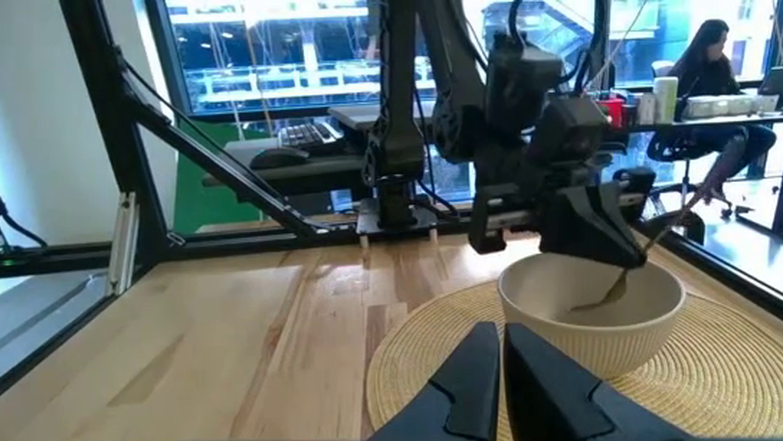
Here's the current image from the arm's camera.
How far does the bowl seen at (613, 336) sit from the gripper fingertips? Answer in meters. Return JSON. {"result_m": 0.219}
